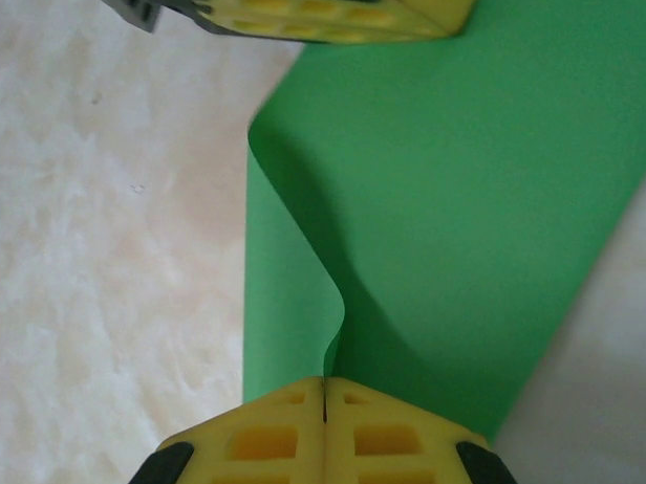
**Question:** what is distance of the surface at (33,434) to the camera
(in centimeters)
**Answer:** Somewhere near 16.4 cm.

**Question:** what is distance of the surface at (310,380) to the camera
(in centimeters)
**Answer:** Somewhere near 8.7 cm.

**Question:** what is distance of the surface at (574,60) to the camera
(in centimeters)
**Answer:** Somewhere near 9.2 cm.

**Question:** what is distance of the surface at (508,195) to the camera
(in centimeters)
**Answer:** Somewhere near 9.3 cm.

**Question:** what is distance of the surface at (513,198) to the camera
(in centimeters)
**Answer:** Somewhere near 9.3 cm.

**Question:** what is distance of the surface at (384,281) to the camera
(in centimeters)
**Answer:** Somewhere near 10.3 cm.

